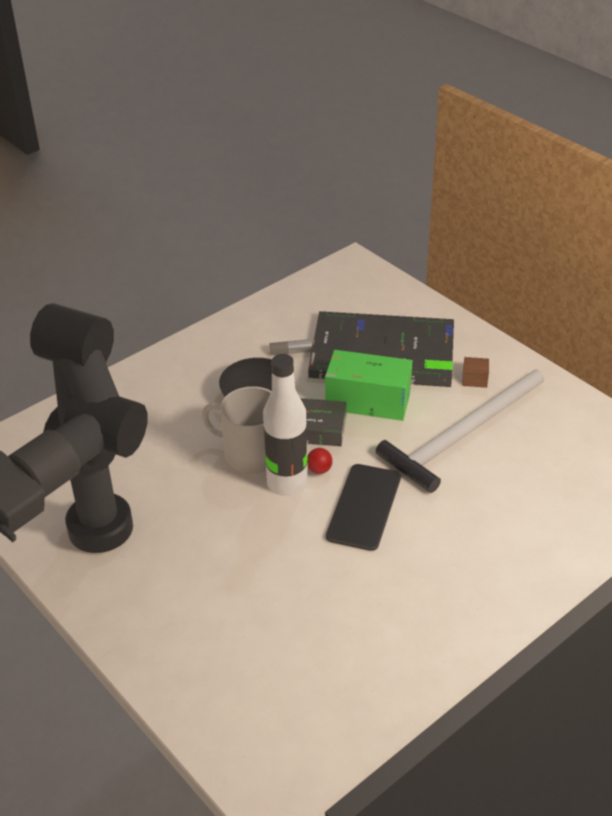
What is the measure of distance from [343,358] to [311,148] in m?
2.543

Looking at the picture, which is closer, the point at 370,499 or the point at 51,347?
the point at 51,347

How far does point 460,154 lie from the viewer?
2.119m

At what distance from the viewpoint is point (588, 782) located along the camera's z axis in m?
1.450

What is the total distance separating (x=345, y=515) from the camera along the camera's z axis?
1.596m

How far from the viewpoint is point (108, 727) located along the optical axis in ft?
7.667

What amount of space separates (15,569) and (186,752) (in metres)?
0.384

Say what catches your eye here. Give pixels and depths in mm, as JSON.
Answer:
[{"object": "box", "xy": [370, 384], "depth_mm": 1720}, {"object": "bottle", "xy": [285, 431], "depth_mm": 1552}]

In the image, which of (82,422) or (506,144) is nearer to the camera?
(82,422)

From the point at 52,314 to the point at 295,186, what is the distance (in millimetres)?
2683

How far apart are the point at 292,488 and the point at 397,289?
1.770ft

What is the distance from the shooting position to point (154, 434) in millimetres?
1741

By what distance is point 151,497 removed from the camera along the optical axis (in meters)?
1.640

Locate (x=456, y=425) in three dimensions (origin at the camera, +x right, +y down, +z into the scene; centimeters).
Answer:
(22.9, 2.6, 170.9)

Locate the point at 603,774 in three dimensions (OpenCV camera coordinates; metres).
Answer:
(0.394, 0.484, 1.482)

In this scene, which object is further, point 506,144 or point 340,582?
point 506,144

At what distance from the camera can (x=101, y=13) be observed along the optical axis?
510.2 cm

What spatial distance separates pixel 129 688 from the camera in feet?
4.578
